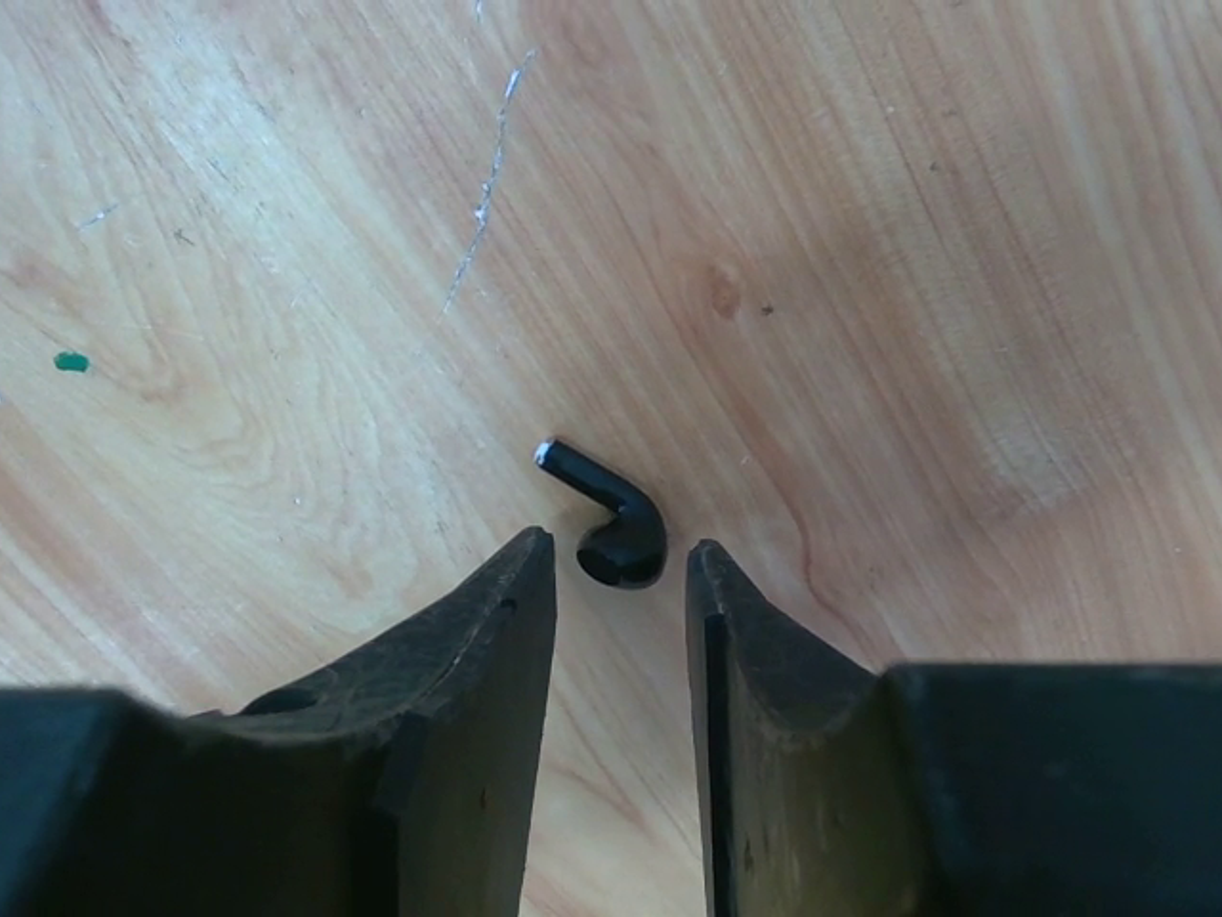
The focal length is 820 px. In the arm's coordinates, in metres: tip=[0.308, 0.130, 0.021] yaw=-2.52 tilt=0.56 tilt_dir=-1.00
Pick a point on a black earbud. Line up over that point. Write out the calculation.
Black earbud: at (621, 545)
Going straight down, the gripper lands at: (618, 548)
Offset right in the image ≈ 0.001 m
Offset up in the image ≈ 0.001 m
Image right, in the arm's axes = (cos(yaw), sin(yaw)) = (cos(-2.52), sin(-2.52)) = (-0.813, -0.582)
Image up, in the arm's axes = (-sin(yaw), cos(yaw)) = (0.582, -0.813)
Move = offset right * image right + offset up * image up = 0.001 * (-0.813, -0.582) + 0.001 * (0.582, -0.813) = (0.000, -0.001) m
New position = tip + move = (0.308, 0.130) + (0.000, -0.001) = (0.308, 0.129) m
Length of the move = sqrt(0.000^2 + (-0.001)^2) = 0.001 m
Lined up before moving (within 0.02 m)? 0.001 < 0.02, so yes
